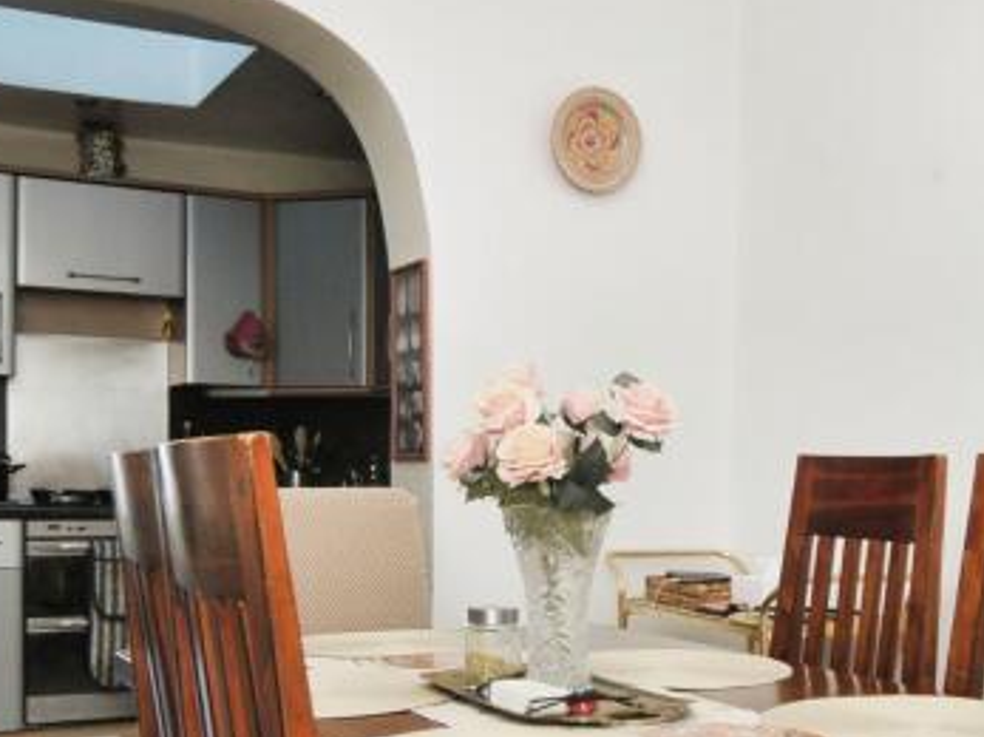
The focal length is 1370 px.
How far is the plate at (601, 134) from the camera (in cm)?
353.2
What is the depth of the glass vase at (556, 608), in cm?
181.5
